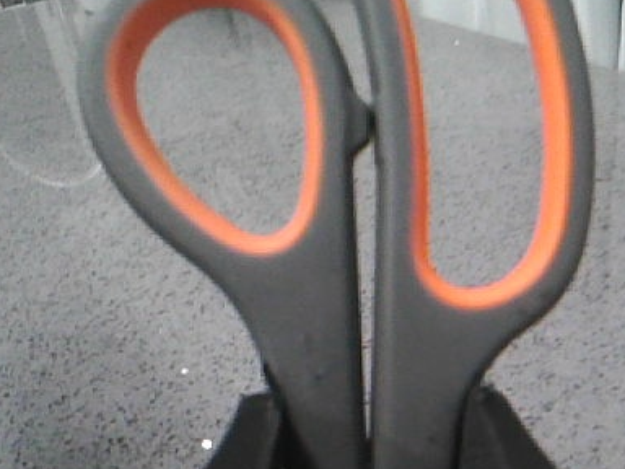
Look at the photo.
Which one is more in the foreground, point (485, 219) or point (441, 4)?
Point (485, 219)
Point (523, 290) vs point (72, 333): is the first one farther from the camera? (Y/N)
N
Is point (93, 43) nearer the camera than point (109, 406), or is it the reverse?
Point (93, 43)
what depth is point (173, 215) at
11.9 cm
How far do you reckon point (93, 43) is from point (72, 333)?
27.7 cm
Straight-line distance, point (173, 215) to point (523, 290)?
5.5 cm
